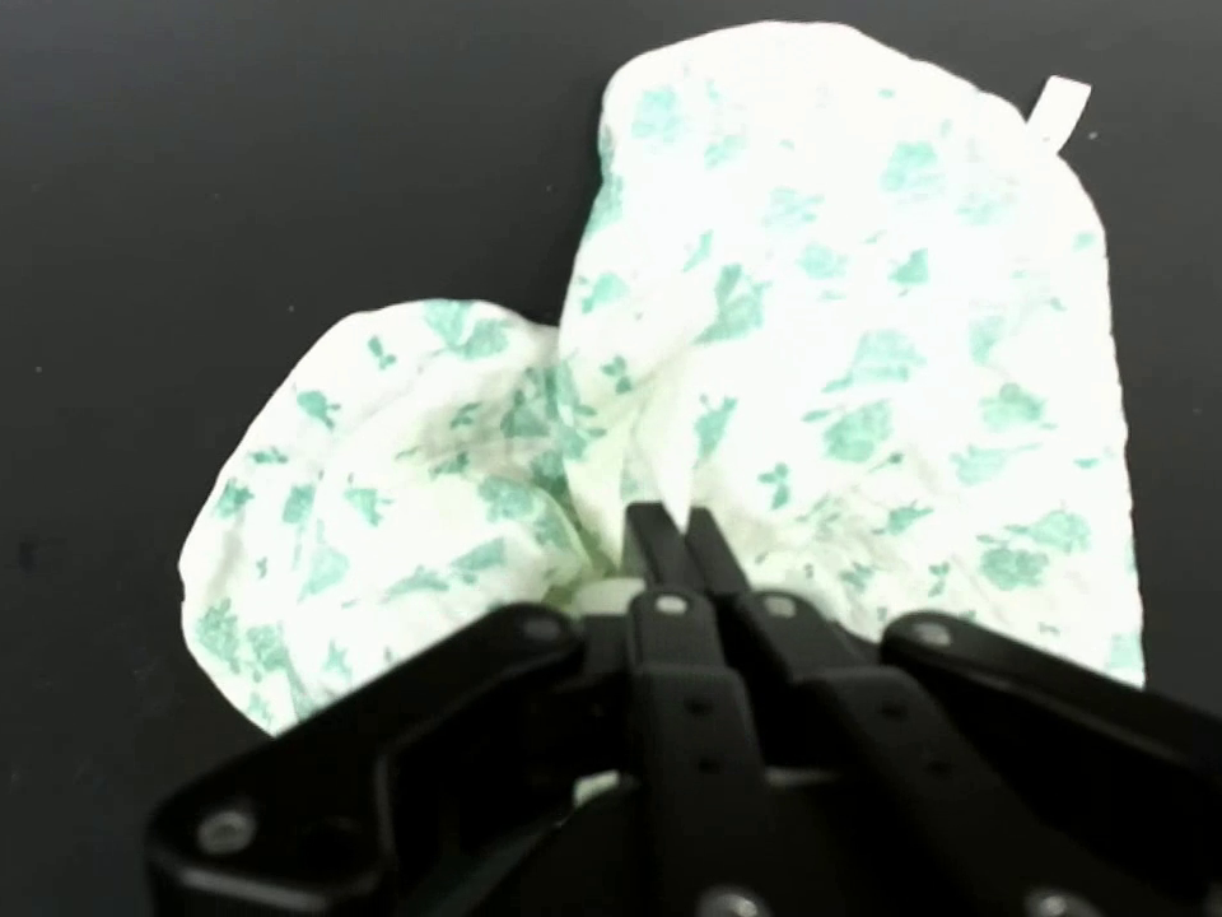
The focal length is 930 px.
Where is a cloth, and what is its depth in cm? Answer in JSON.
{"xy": [831, 358], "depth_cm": 18.0}
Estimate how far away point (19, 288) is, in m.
0.223
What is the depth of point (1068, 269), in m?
0.183
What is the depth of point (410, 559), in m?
0.196
